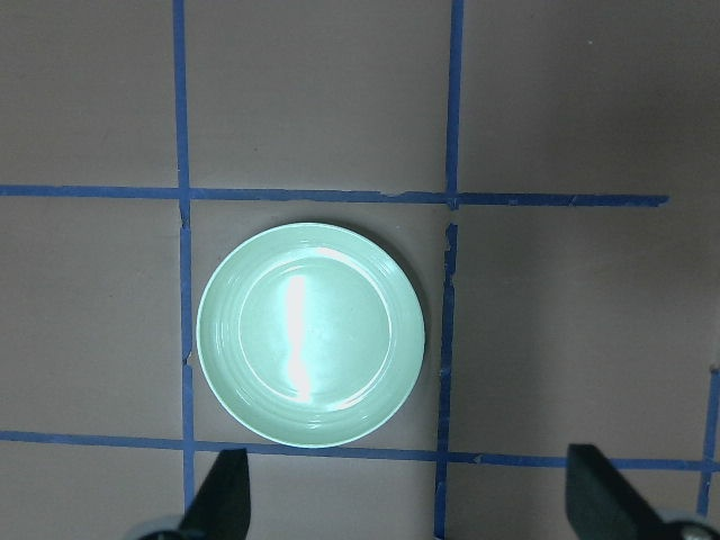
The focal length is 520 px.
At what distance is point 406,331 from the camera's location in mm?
473

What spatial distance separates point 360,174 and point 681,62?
0.287m

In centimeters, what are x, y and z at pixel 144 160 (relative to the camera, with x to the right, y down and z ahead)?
(-19.8, -10.1, 47.3)

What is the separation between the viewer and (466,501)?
19.57 inches

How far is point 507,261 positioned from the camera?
467 millimetres

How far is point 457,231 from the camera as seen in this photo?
466mm

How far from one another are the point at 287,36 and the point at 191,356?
0.302 meters

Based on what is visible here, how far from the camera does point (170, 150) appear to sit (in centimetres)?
47.1

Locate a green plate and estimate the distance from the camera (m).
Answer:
(312,331), 0.481 m

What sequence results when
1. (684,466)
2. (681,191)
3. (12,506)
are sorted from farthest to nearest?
(12,506)
(684,466)
(681,191)

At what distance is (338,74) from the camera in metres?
0.455

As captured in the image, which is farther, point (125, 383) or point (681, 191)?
point (125, 383)

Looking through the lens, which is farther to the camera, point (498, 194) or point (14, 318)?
point (14, 318)

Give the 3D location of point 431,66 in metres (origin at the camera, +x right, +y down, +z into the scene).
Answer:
(0.059, -0.177, 0.450)

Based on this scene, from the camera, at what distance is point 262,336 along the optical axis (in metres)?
0.483

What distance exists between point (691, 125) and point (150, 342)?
52.1 cm

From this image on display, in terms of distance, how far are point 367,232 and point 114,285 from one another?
0.243 metres

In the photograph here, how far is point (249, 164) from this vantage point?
46.9 cm
